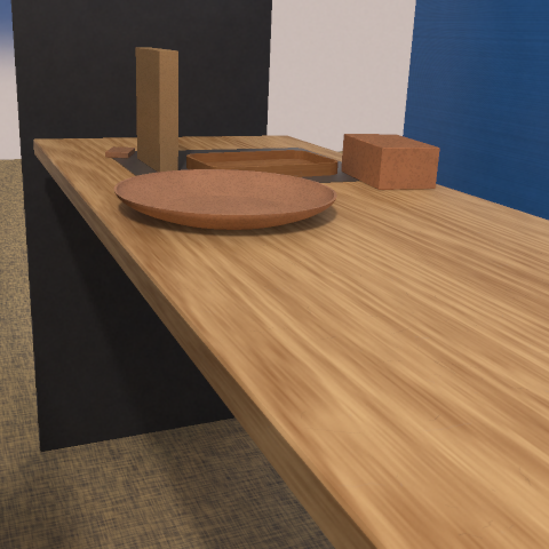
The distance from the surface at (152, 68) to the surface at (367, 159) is 32.8 cm.
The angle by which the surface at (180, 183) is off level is 29°.
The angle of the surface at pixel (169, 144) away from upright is 0°.
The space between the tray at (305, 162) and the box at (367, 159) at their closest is 1.0 cm.
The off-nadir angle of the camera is 72°.
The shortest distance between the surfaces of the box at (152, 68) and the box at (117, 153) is 1.4 cm.
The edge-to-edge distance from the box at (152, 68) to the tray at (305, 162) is 2.5 cm.
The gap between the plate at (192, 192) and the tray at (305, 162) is 5.6 cm.
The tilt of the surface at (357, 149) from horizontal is 90°.
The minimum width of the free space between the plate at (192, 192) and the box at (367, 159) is 13.1 cm.
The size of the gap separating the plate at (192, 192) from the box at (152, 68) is 11.1 cm.
